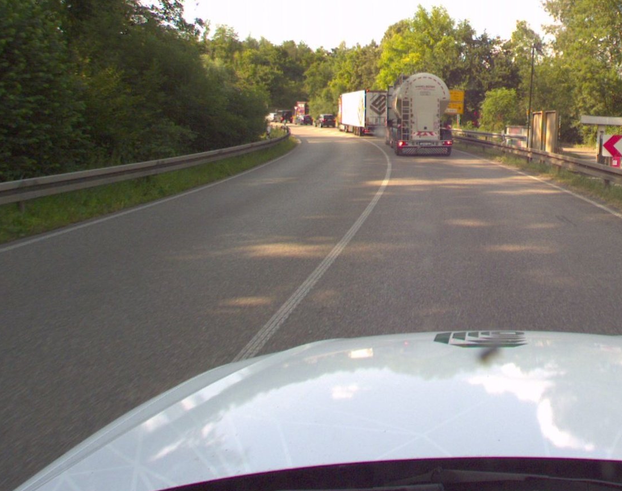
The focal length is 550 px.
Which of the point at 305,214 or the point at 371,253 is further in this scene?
the point at 305,214

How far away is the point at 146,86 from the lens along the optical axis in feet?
63.5

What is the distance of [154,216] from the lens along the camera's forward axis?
10583 millimetres

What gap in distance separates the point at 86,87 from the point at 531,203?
1125cm

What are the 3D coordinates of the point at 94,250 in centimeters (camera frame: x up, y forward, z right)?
(3, 803, -251)

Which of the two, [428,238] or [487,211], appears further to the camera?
[487,211]

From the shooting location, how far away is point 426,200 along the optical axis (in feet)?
34.7

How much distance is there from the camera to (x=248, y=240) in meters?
7.99

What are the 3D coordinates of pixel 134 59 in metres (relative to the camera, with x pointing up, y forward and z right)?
(6.14, 19.82, -5.62)

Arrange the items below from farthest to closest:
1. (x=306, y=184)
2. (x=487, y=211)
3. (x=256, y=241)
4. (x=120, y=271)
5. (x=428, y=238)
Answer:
(x=306, y=184)
(x=487, y=211)
(x=256, y=241)
(x=428, y=238)
(x=120, y=271)

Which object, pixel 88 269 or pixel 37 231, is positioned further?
pixel 37 231

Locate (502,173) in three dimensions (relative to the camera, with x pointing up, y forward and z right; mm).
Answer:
(1962, 15826, 5679)

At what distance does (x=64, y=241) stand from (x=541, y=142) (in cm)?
1681

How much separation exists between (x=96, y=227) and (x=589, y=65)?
140ft

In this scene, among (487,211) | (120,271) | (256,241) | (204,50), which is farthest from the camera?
(204,50)

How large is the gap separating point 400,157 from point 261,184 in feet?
33.4

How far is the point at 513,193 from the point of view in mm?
11317

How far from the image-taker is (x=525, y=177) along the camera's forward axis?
14524 mm

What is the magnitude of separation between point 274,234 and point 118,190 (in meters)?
5.05

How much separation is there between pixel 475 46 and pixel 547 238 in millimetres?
51205

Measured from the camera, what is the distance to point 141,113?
755 inches

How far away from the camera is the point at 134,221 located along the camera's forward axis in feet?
32.7

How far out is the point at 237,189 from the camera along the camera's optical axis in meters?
14.0
